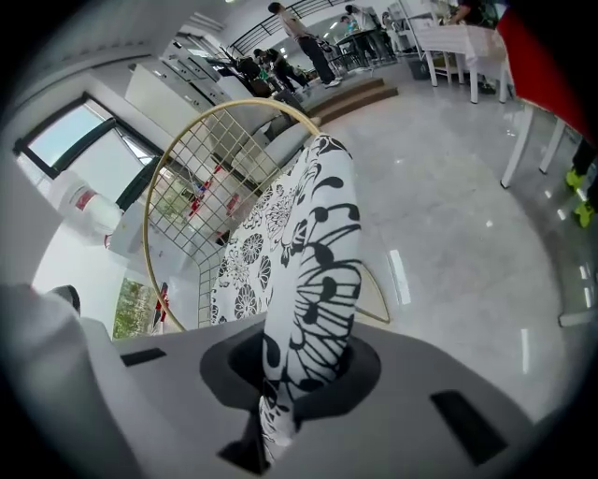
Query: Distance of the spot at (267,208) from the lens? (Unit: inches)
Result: 10 inches
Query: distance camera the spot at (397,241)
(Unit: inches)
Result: 21 inches
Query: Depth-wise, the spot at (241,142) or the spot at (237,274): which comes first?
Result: The spot at (237,274)
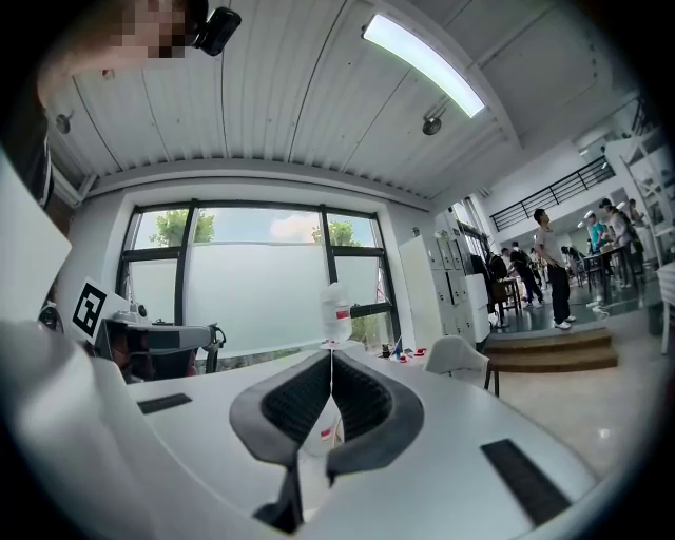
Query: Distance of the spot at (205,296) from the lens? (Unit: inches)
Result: 54 inches
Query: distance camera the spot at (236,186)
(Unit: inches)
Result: 59 inches
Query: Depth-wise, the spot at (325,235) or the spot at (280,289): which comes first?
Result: The spot at (280,289)
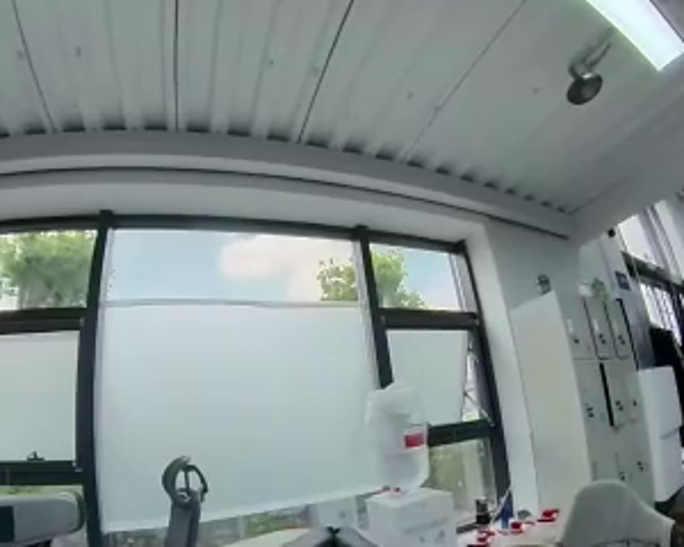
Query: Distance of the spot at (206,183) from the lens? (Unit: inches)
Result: 76 inches
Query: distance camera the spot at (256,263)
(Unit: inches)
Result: 85 inches
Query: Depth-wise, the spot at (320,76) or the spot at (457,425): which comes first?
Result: The spot at (320,76)
